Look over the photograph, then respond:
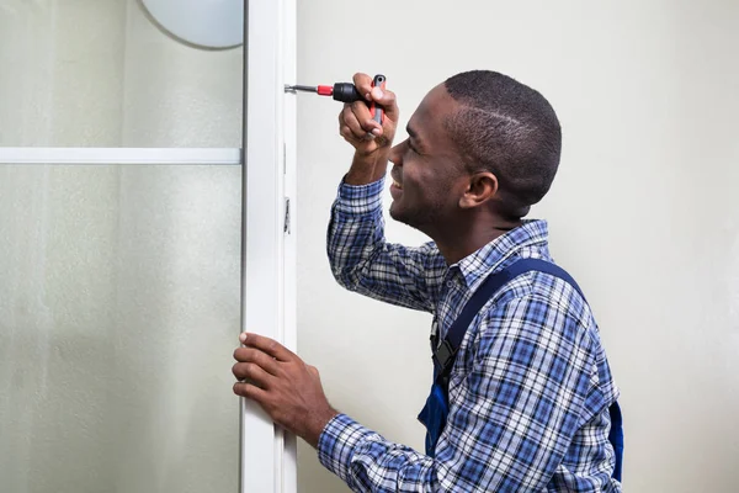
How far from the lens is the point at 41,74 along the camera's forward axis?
88 centimetres

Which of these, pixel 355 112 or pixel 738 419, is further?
pixel 738 419

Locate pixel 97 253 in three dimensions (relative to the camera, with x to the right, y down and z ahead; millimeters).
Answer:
(-346, 9, 880)

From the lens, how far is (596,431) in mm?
855

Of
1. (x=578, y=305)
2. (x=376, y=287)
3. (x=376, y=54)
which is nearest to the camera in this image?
(x=578, y=305)

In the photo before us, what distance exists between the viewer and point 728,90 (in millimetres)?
1478

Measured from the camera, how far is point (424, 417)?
102 centimetres

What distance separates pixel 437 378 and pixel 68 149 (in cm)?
57

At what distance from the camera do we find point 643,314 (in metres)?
1.46

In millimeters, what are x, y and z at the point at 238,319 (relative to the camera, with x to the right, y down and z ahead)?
(-167, 93, 880)

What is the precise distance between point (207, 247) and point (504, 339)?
15.5 inches

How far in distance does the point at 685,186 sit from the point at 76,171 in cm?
120

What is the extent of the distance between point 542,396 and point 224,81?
0.55 m

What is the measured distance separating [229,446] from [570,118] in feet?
3.23

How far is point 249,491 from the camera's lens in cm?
83

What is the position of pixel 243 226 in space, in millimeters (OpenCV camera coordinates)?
(-157, -25, 858)

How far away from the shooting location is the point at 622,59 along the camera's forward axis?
1.47 m

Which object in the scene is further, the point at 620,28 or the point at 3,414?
the point at 620,28

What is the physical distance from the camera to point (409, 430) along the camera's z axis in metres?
1.43

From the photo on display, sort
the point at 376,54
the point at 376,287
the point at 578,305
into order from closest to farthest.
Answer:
the point at 578,305 → the point at 376,287 → the point at 376,54

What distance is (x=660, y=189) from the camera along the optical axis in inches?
57.5

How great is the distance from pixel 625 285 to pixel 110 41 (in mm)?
1097
